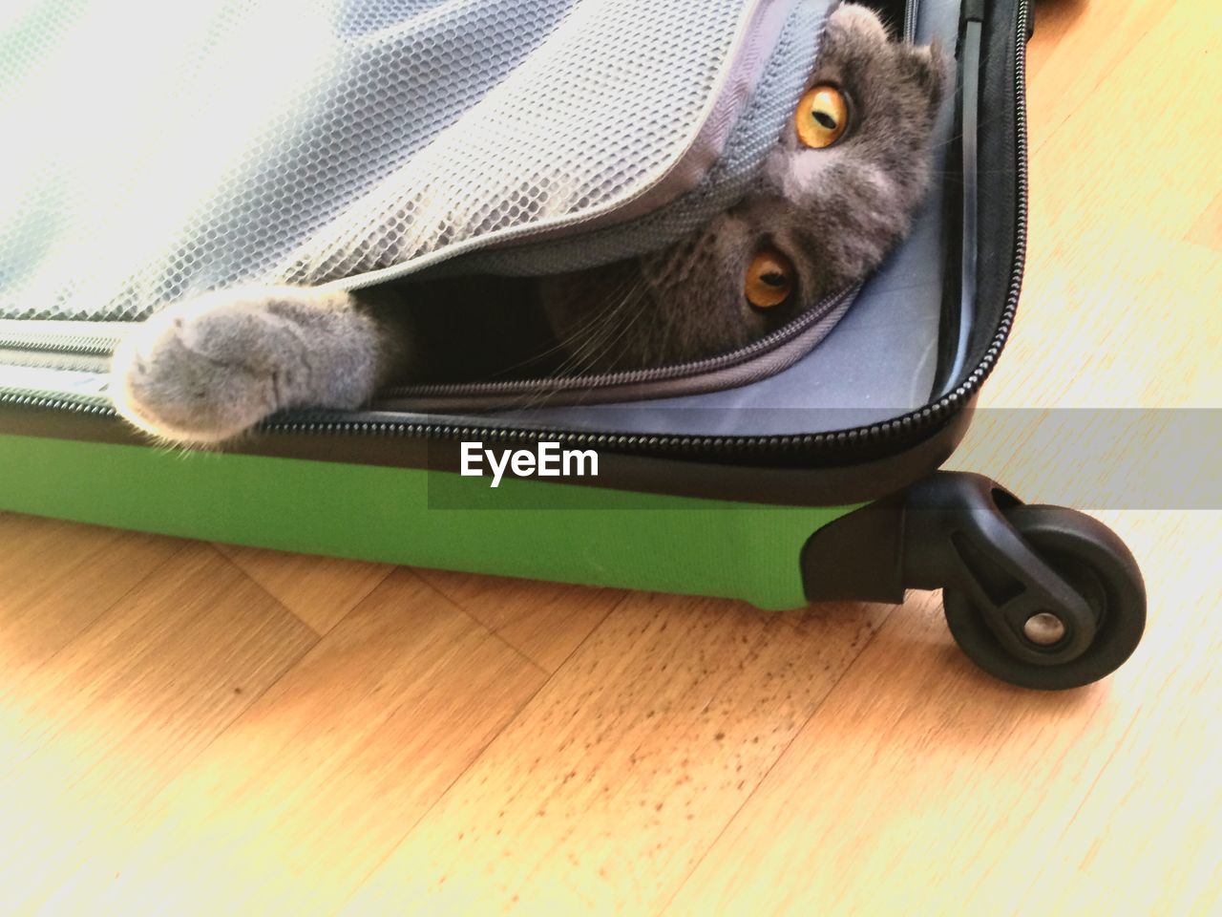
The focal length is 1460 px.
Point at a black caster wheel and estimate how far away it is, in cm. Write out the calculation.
Location: (1047, 631)
Endpoints: (994, 675), (1121, 541)
Span in the image = sqrt((1121 - 994)^2 + (675 - 541)^2) = 185 px
Physical span: about 5.5 cm
Depth = focal length * physical span / span in the image = 1460 * 5.5 / 185 = 43.4 cm
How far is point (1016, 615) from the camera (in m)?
0.43
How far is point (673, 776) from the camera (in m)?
0.46
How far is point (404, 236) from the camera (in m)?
0.42
